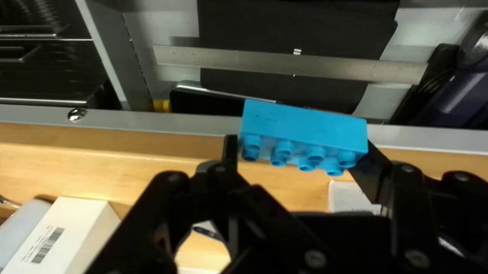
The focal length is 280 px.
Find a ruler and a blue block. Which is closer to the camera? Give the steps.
Ruler: at (348, 69), depth ≈ 30.1 cm
Blue block: at (312, 139), depth ≈ 13.9 cm
Compare the depths: 13.9 < 30.1
Closer to the camera: blue block
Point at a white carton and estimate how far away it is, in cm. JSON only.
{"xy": [60, 248], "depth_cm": 31.9}
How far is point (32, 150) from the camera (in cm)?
32.4
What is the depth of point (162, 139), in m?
0.32
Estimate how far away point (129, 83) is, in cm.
38.1
